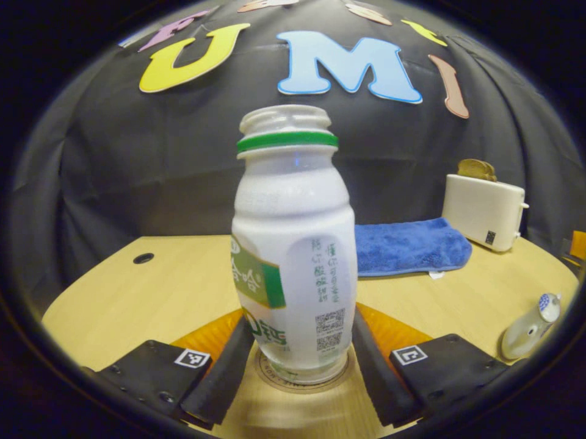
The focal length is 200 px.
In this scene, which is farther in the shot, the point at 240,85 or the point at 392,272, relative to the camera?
the point at 240,85

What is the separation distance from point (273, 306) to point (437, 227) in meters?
0.404

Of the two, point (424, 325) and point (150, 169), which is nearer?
point (424, 325)

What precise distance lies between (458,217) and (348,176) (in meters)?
0.301

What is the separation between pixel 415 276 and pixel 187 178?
500 millimetres

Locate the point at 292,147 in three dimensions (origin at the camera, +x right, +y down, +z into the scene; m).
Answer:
(0.000, -0.028, 0.063)

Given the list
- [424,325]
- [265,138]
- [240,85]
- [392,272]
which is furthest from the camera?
[240,85]

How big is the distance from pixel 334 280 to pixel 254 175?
0.054 meters

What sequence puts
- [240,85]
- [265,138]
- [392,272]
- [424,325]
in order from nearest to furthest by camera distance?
[265,138]
[424,325]
[392,272]
[240,85]

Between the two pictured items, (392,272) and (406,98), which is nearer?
(392,272)

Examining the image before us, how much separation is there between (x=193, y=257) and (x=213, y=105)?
37.4cm

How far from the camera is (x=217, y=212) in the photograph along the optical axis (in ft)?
1.413

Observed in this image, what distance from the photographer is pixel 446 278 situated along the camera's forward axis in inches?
8.41

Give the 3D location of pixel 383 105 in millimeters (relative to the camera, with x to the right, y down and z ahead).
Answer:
(205, -297, 340)

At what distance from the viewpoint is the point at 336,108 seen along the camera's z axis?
347 millimetres

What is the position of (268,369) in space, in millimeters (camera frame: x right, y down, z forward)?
(-22, 144, 118)

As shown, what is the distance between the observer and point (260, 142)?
0.207 ft

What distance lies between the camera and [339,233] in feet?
0.221

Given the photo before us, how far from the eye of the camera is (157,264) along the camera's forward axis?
31.4 centimetres

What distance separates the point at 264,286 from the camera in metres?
0.068

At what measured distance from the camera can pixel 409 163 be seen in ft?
1.263

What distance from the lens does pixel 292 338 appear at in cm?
7.5

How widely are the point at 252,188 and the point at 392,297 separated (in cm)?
22.8
